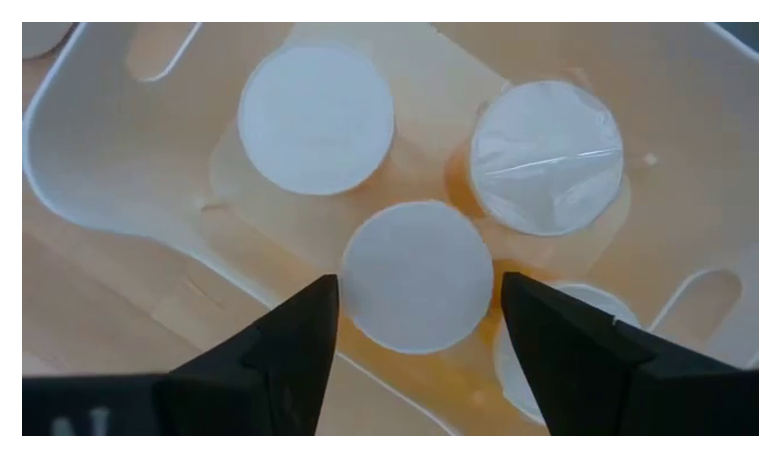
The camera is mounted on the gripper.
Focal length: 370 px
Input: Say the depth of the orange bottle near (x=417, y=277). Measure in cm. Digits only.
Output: 10.4
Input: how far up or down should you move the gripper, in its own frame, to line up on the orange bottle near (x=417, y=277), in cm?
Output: up 0.6
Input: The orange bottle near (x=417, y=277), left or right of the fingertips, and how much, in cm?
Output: left 0.2
